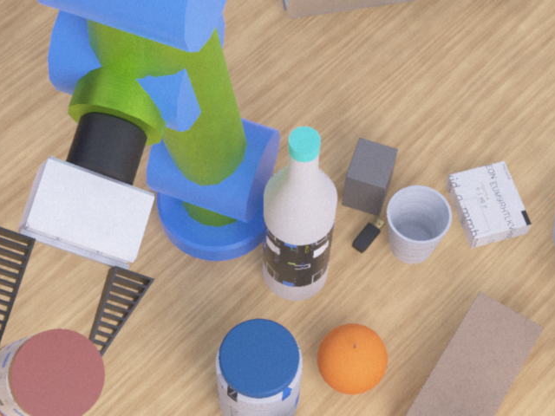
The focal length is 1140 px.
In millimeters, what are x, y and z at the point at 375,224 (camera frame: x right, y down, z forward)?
(117, 20, 1364)

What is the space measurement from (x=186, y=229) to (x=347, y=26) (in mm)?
376

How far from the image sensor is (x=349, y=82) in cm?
146.6

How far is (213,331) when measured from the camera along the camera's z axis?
1307 mm

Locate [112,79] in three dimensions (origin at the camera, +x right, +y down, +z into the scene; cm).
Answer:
(-13.5, -10.5, 93.3)

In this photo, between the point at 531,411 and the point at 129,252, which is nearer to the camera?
the point at 129,252

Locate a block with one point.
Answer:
[368,177]

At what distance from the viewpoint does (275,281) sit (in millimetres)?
1297

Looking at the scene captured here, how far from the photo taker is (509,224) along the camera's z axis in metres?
1.344

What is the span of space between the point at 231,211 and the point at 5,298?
29.3 centimetres

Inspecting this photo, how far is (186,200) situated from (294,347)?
0.735ft

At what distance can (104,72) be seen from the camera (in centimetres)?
93.7

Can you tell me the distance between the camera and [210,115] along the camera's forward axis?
1.038m

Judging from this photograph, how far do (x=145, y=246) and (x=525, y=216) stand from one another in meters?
0.453

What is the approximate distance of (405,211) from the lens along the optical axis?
4.397 feet

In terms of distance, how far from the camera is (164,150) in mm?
1227

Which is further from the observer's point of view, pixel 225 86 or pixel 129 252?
pixel 225 86
